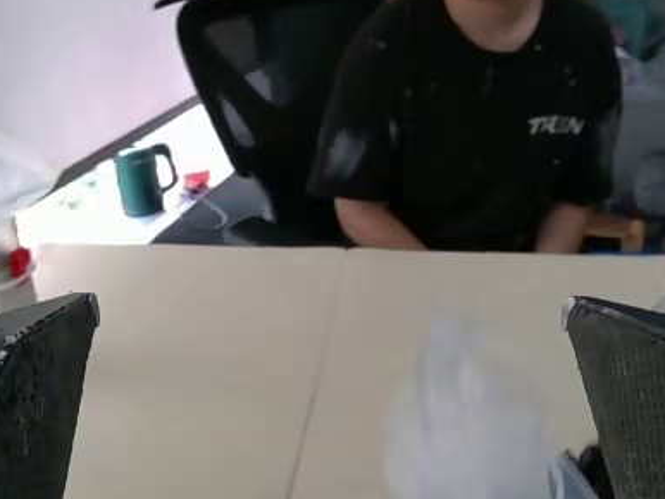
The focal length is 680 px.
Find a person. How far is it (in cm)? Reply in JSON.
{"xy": [490, 76], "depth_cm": 91.3}
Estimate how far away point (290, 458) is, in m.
0.467
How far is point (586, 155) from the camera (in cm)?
95.7
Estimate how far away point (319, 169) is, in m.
1.007
